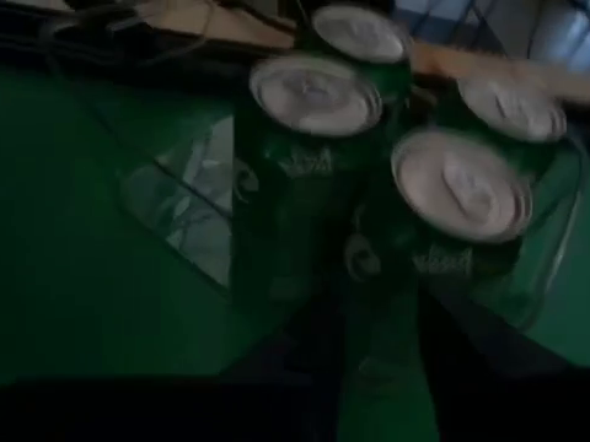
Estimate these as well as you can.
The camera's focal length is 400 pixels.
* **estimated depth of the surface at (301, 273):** 8.1 in
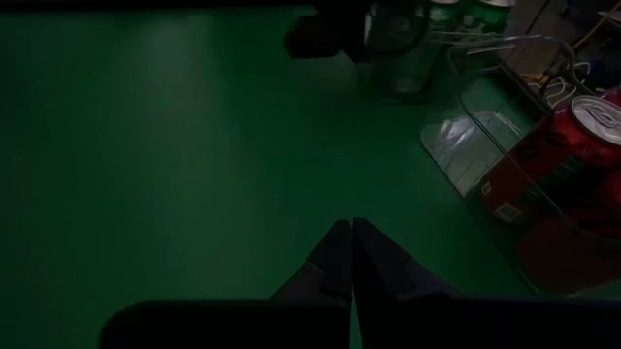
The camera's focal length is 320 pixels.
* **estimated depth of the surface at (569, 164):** 9.6 in
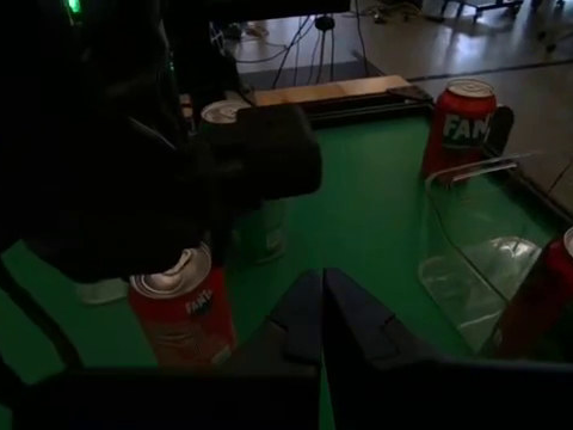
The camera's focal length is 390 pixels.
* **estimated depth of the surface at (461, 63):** 125.3 in
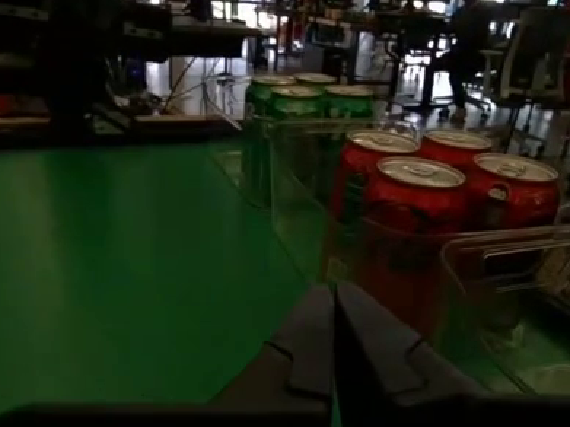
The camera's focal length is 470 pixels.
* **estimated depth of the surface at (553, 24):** 135.5 in
